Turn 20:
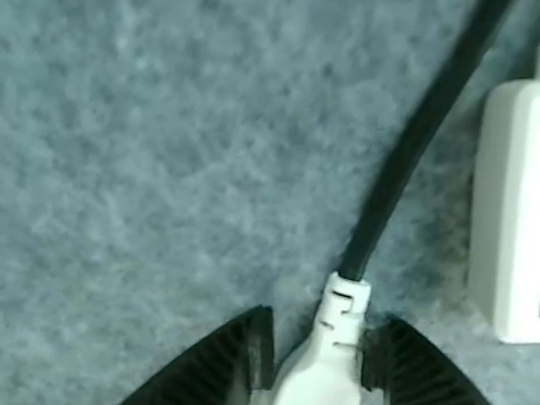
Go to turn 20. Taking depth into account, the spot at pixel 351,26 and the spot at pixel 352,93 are 1.2 cm apart.
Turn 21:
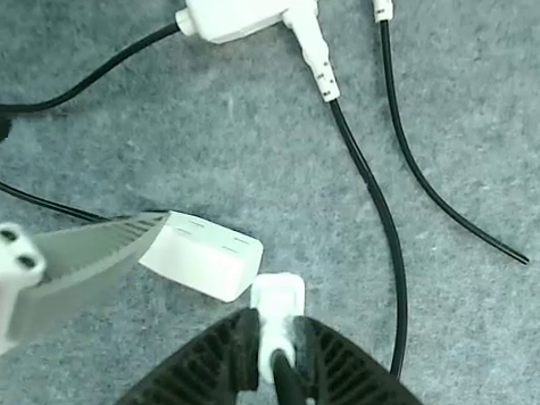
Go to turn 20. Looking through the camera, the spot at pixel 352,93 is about 9.7 cm away.
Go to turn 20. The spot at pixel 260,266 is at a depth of 10.8 cm.
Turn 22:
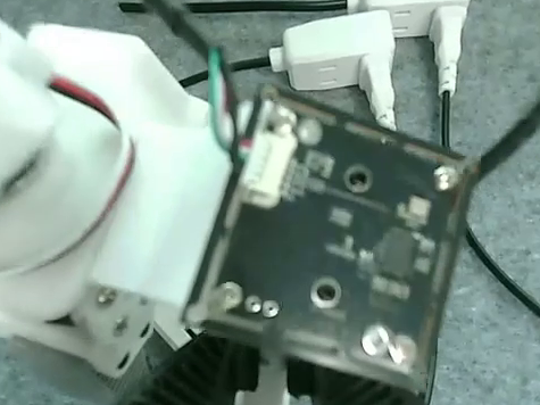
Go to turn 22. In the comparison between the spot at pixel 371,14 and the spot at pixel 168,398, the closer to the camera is the spot at pixel 168,398.
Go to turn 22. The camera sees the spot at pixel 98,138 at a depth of 10.6 cm.
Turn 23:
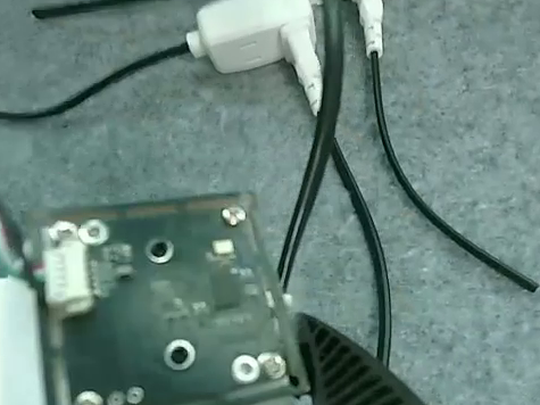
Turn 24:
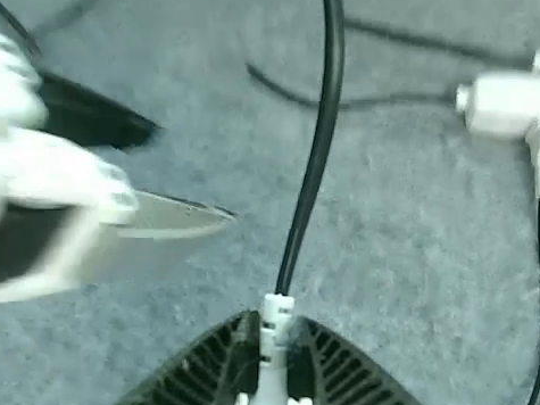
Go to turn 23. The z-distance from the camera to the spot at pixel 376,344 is 18.3 cm.
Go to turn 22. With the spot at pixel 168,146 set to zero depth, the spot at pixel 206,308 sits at -2.8 cm.
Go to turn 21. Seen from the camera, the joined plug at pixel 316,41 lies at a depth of 20.2 cm.
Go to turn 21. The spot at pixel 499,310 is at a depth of 22.2 cm.
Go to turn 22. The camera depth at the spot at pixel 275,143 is 8.2 cm.
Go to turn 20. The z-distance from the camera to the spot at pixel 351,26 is 9.3 cm.
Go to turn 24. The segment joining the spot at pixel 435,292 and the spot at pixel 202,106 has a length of 17.1 cm.
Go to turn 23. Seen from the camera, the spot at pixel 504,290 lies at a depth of 18.3 cm.
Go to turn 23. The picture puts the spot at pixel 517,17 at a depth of 23.0 cm.
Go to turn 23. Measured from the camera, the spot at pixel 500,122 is 21.0 cm away.
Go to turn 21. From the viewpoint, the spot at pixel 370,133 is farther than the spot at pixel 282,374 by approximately 11.0 cm.
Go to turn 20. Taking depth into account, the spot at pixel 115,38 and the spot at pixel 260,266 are 5.1 cm apart.
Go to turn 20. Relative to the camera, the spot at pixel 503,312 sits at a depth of 9.1 cm.
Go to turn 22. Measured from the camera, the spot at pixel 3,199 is 9.7 cm away.
